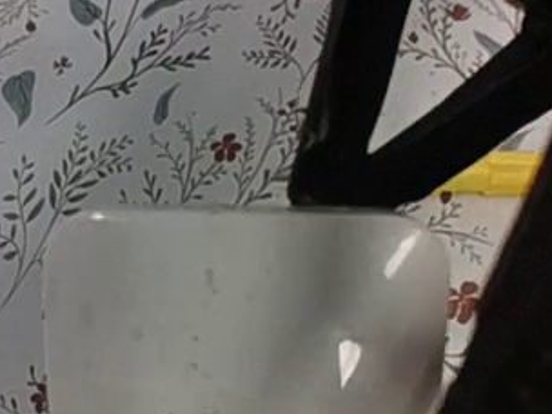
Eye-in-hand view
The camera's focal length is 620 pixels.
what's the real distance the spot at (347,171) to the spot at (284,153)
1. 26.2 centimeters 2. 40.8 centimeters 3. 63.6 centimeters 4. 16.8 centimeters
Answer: 4.
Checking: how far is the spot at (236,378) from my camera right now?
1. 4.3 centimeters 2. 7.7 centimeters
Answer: 2.
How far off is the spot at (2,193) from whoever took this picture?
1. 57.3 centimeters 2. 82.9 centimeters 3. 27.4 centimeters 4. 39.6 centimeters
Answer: 3.
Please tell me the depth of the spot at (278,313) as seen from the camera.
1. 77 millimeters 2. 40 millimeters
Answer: 1.
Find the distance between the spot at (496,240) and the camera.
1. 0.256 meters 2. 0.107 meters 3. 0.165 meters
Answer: 1.
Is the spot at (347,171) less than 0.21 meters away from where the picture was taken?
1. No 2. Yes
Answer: 2.
